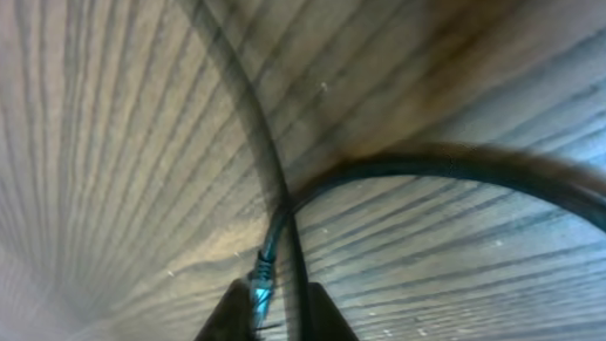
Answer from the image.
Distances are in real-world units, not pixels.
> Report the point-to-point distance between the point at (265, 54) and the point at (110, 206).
12.1cm.
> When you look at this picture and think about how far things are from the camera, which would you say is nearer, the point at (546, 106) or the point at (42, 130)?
The point at (546, 106).
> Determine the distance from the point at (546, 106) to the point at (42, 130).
18.3cm.
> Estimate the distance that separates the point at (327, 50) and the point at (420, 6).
2.2cm.
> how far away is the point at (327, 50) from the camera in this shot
8.7cm.
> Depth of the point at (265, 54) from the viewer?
9.4cm.
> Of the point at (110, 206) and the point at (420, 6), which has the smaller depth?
The point at (420, 6).
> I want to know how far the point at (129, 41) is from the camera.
11.0cm.
